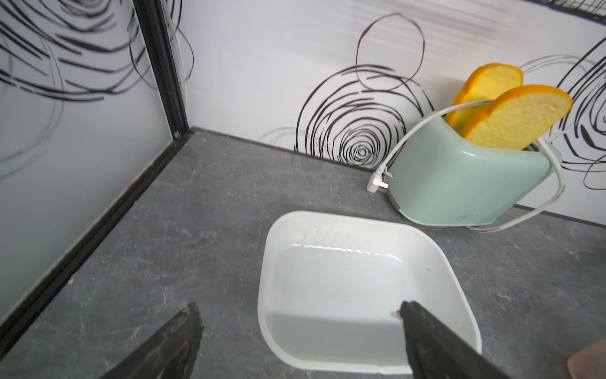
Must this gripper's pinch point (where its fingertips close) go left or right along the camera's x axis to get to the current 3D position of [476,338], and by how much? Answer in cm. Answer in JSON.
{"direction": "right", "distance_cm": 18.9}

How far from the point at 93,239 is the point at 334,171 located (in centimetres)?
41.8

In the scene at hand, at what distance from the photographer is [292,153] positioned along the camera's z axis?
1.603 feet

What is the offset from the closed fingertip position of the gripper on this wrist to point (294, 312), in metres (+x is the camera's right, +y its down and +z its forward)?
(-0.007, 0.095, 0.175)

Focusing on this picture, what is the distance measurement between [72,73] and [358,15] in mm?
431

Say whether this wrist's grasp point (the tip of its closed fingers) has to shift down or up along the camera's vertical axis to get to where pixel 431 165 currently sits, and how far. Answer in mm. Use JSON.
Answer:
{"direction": "up", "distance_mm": 89}

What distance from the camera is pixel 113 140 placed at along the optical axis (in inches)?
13.94

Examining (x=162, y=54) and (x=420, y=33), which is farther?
(x=162, y=54)

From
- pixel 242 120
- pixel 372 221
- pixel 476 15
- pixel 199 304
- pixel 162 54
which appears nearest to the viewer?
pixel 199 304

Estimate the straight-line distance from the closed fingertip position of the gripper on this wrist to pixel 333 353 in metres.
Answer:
0.203

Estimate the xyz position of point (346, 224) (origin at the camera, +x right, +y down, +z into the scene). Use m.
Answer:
(0.067, 0.045, 0.309)

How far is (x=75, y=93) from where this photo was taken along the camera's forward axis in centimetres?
28.9

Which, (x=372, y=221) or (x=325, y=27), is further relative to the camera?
(x=325, y=27)

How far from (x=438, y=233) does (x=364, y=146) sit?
23.6 cm

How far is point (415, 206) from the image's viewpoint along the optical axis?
37.6 cm

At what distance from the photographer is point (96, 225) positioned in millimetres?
318

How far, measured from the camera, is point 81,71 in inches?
11.52

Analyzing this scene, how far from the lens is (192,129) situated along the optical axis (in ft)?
1.626

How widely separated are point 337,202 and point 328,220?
11.2 cm

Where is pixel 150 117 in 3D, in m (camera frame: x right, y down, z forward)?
(-0.303, -0.140, 0.426)

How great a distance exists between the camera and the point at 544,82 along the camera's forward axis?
1.205 ft

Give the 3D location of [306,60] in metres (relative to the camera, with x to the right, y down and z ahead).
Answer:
(0.011, -0.236, 0.410)

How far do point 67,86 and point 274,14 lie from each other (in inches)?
12.59

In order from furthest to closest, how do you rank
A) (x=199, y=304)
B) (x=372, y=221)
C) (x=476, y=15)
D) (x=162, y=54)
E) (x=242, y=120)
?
(x=242, y=120) → (x=162, y=54) → (x=476, y=15) → (x=372, y=221) → (x=199, y=304)

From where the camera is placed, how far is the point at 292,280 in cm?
29.7

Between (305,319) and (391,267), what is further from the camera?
(391,267)

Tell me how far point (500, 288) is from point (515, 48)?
0.371m
